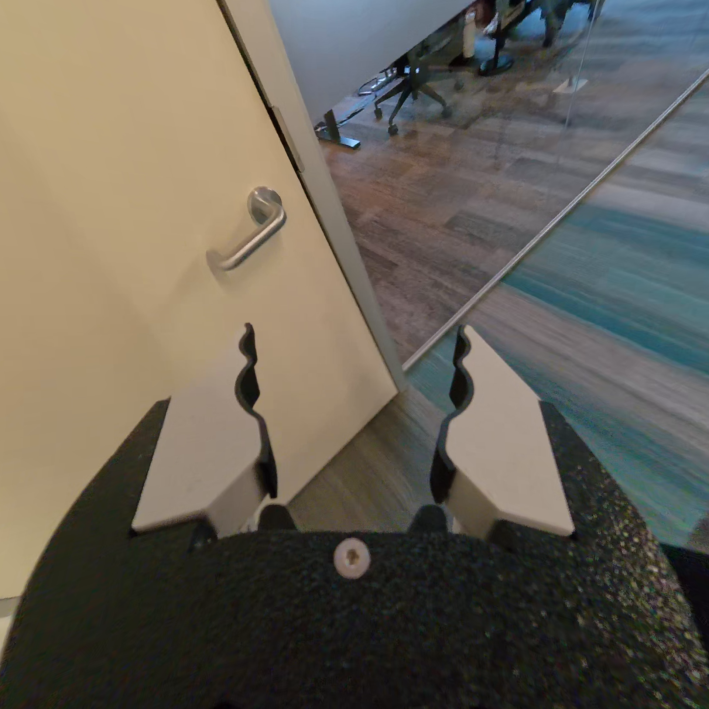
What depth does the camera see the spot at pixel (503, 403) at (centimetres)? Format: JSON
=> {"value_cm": 8.7}
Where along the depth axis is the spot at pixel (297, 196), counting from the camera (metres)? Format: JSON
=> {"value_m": 0.485}
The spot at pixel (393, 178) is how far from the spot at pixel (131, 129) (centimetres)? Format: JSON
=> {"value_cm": 190.2}
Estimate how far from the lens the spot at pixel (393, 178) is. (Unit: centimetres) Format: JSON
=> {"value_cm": 192.6}
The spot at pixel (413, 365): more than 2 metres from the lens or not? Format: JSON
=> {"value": false}
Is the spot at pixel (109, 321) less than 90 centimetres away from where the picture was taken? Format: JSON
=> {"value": true}
